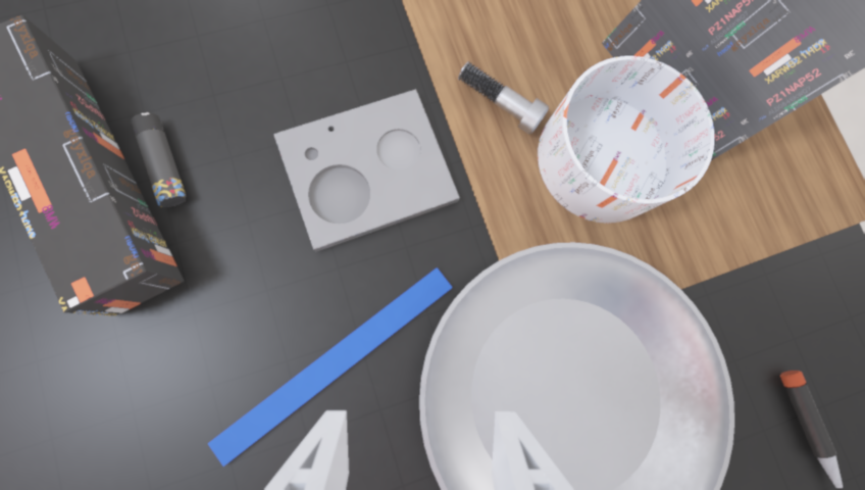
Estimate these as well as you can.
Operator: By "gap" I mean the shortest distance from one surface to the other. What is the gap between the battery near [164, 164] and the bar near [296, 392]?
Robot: 145 mm
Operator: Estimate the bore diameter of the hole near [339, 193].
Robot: 44 mm
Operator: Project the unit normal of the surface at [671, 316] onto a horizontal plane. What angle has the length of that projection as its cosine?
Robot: 54°
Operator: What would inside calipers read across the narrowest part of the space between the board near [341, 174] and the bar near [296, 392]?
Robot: 41 mm
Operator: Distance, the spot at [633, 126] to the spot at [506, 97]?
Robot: 105 mm
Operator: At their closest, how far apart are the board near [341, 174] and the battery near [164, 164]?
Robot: 71 mm
